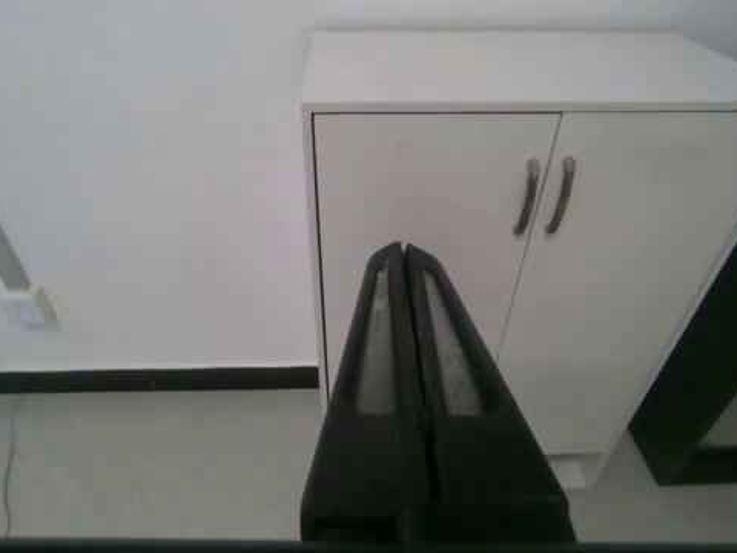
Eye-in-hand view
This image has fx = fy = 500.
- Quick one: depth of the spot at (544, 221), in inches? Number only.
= 20.5
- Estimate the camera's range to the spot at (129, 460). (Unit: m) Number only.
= 0.927
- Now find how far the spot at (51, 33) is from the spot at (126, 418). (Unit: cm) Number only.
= 69.3
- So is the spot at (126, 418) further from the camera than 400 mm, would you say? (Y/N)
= Y.
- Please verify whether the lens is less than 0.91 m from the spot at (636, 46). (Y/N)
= Y.
